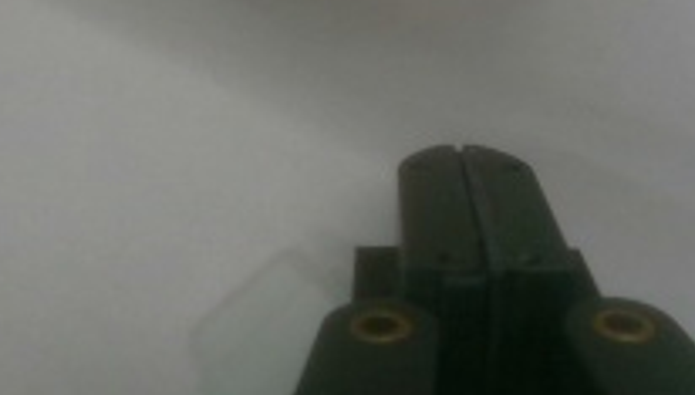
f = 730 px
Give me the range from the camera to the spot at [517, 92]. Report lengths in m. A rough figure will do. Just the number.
0.12
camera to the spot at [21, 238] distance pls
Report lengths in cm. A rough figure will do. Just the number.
12
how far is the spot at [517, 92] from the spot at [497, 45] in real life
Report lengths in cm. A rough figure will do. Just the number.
1
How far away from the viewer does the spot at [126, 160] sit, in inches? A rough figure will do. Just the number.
5
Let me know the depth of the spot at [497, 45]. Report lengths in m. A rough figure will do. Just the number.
0.12
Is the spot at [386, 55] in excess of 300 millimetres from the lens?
nope
